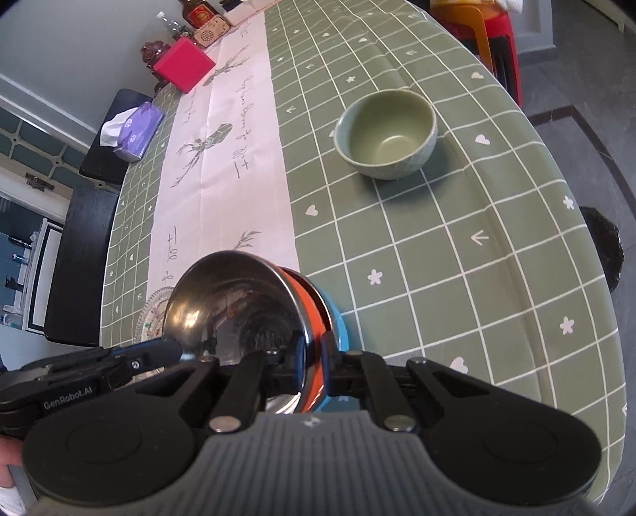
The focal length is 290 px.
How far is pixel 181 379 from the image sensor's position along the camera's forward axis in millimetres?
78

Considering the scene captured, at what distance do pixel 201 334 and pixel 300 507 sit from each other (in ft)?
0.57

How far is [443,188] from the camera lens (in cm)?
25.4

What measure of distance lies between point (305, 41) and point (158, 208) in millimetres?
438

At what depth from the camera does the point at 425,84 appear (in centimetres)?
29.6

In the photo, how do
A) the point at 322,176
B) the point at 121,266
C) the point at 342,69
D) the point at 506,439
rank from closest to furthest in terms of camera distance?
the point at 506,439, the point at 322,176, the point at 342,69, the point at 121,266

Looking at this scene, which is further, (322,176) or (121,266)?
(121,266)

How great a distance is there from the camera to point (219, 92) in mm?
548

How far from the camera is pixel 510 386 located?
17.9cm

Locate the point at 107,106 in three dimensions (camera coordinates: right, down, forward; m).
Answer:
(-0.918, -0.713, 0.946)

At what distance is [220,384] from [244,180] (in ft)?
1.17

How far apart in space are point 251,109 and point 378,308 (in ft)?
1.31

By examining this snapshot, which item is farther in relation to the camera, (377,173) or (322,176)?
(322,176)

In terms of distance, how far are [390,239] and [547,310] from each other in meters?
0.16

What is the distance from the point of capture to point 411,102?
0.25 metres

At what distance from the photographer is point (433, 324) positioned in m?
0.23

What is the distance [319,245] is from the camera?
0.30m

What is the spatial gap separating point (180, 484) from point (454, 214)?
0.27 metres

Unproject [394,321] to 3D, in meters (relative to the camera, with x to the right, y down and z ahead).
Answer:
(0.069, 0.047, 0.244)

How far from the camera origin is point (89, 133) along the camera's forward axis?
1.04m

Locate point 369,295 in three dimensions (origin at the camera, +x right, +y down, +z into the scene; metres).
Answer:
(0.051, 0.026, 0.262)

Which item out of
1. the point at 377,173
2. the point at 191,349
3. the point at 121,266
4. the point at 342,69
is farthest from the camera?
the point at 121,266

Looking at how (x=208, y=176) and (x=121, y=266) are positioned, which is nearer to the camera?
(x=208, y=176)
